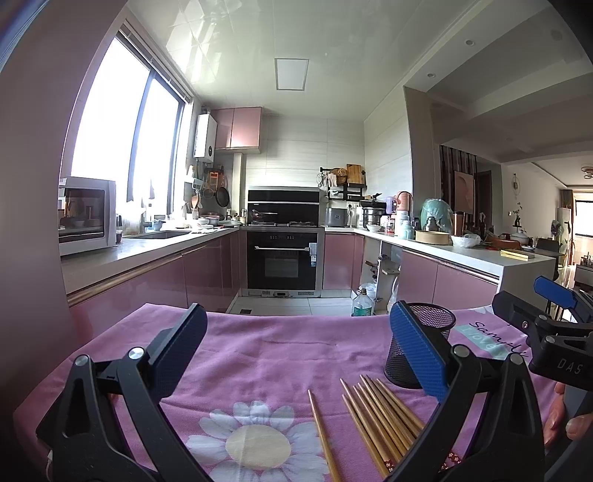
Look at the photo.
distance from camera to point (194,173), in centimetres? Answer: 222.5 cm.
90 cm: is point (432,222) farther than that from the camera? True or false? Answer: True.
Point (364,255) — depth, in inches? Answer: 87.0 in.
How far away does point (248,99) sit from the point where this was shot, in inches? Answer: 89.5 in.
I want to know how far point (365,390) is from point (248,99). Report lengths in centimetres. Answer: 282.7 cm.
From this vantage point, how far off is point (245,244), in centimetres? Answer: 237.9 cm.
